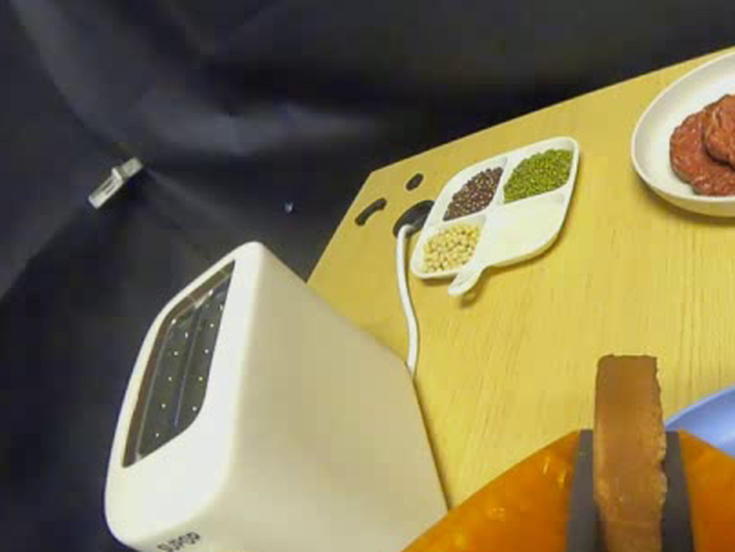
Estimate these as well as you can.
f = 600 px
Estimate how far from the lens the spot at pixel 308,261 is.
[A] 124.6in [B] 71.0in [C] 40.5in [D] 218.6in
[C]
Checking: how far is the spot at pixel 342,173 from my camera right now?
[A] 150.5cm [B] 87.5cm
[B]
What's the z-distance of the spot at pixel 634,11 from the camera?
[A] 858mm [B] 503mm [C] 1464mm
[B]
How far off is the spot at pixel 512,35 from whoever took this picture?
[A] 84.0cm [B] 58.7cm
[B]
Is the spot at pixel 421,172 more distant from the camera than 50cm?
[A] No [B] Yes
[B]
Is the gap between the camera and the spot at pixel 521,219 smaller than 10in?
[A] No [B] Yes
[A]
